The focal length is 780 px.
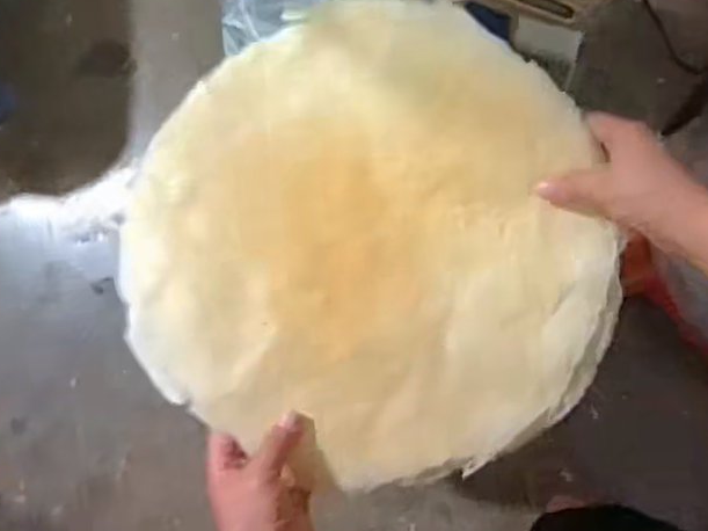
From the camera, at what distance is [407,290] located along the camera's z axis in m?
0.627

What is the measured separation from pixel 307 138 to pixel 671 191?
27.8 cm

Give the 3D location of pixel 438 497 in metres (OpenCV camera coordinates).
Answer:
(0.141, 0.387, 1.275)

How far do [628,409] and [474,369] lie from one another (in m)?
0.688

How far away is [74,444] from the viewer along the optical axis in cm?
134.6

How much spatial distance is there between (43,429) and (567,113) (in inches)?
44.03

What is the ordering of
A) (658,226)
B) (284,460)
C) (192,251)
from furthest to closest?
(192,251), (284,460), (658,226)

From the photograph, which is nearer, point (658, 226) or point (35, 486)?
point (658, 226)

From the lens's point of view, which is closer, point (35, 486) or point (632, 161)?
point (632, 161)

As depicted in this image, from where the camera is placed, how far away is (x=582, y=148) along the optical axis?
568 mm

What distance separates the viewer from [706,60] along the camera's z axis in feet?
3.212

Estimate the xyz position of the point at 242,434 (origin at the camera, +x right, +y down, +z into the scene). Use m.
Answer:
(-0.086, 0.131, 0.605)

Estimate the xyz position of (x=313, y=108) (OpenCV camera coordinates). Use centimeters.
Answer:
(-3.2, -12.4, 63.5)

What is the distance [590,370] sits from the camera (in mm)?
613

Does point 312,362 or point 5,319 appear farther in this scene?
point 5,319

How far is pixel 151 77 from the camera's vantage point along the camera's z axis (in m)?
1.441

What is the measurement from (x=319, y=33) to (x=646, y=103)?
58.8 cm

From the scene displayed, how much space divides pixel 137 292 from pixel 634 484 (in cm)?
88.4

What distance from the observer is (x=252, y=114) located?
25.39 inches

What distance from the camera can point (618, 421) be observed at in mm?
1202

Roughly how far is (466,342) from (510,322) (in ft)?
0.126

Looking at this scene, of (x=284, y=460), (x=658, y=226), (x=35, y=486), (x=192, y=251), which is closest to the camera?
(x=658, y=226)

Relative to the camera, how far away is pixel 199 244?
2.083ft
